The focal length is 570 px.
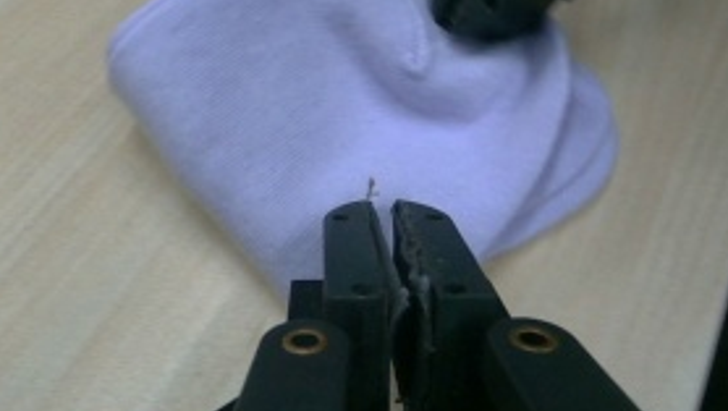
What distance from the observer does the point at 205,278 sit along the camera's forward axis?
12.0cm

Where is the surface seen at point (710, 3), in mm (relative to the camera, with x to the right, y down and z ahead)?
(100, -58, 168)

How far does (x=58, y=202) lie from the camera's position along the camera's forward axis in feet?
0.41

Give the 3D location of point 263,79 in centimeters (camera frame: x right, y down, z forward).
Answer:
(-1.9, -2.4, 10.6)

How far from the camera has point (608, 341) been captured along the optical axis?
12.0 cm

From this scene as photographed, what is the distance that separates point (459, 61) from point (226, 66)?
0.05m

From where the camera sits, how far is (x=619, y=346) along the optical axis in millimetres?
120

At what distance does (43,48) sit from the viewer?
0.14 m

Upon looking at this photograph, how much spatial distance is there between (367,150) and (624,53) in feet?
0.29

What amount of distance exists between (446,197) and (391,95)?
0.02 metres

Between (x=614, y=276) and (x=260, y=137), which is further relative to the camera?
(x=614, y=276)

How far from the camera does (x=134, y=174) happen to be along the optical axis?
5.11 inches

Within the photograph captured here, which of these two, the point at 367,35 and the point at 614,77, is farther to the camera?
the point at 614,77

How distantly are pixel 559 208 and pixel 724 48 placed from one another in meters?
0.08

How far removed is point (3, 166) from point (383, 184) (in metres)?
0.09

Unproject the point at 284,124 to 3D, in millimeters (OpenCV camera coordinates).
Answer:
(-15, -15, 107)

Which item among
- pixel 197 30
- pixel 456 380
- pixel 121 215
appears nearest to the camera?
pixel 456 380

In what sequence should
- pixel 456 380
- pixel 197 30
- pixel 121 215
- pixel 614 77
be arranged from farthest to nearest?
1. pixel 614 77
2. pixel 121 215
3. pixel 197 30
4. pixel 456 380

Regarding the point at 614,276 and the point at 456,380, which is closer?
the point at 456,380

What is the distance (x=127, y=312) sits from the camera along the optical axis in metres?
0.12

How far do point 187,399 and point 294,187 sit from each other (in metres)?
0.05

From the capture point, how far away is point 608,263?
12.8 cm

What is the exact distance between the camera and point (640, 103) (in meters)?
0.15
